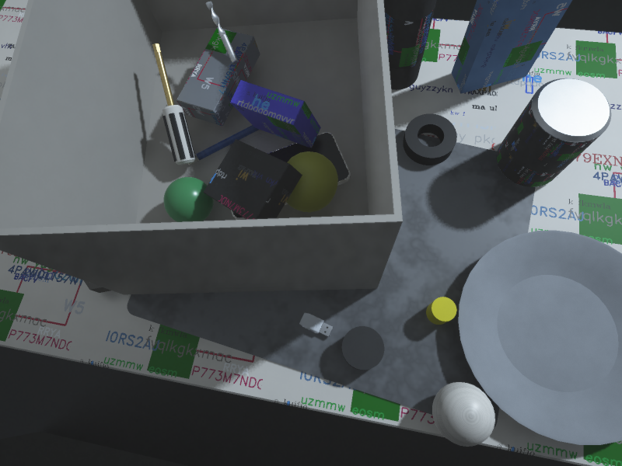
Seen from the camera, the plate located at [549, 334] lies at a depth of 43.8 centimetres.
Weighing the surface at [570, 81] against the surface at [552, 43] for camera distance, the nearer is the surface at [570, 81].
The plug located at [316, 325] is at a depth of 45.5 centimetres.
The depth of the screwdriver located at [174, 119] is 49.9 centimetres.
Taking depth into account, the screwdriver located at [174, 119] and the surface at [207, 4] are 15.0 centimetres apart.
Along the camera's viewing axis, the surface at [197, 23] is 60.5 centimetres out.
